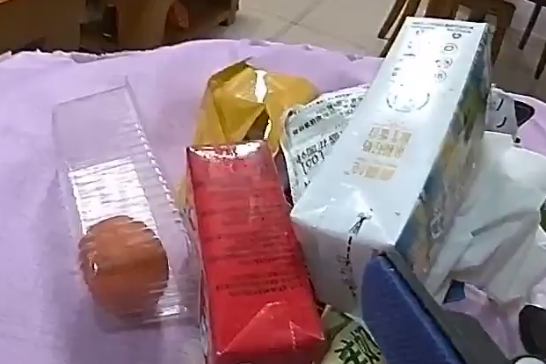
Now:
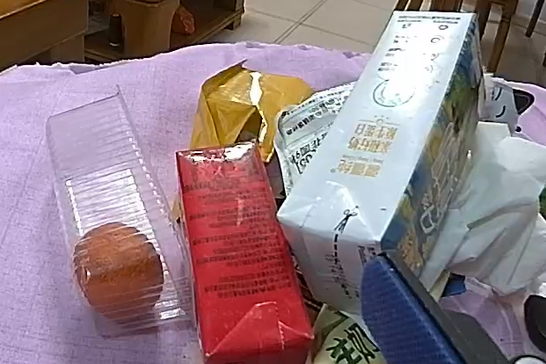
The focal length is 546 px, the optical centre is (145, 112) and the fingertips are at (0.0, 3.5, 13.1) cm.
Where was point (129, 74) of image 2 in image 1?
[134, 65]
